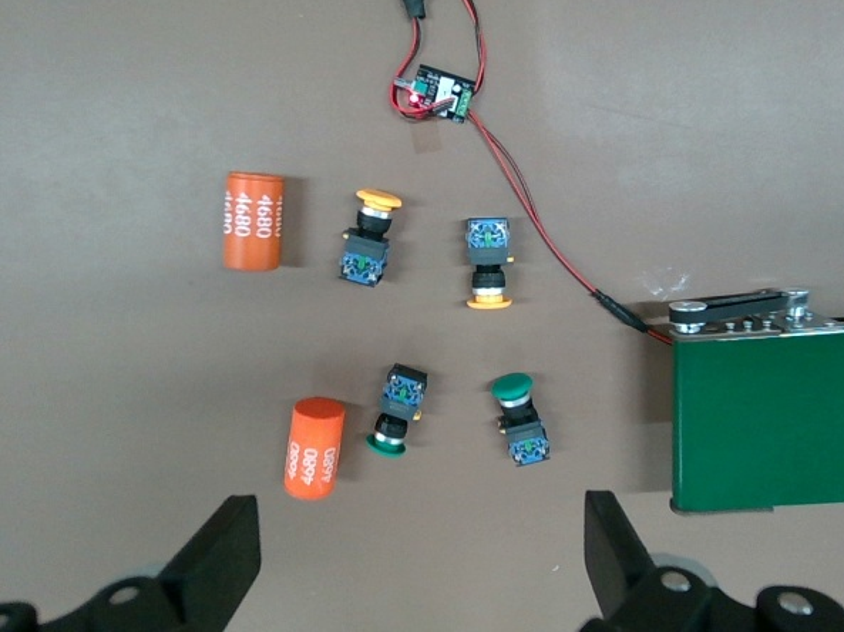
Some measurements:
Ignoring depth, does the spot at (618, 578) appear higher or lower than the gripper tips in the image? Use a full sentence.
The spot at (618, 578) is lower in the image.
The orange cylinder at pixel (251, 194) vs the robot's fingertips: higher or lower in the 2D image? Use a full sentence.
The orange cylinder at pixel (251, 194) is higher in the 2D image.
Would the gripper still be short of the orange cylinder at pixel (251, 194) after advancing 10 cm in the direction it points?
Yep.
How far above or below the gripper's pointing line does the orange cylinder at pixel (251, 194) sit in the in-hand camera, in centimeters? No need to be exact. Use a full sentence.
The vertical component of the orange cylinder at pixel (251, 194)'s offset from the gripper axis, in the wrist image, is 12 cm up.
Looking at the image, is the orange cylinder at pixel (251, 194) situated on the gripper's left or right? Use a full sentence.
To center on the orange cylinder at pixel (251, 194), the arm must translate left.
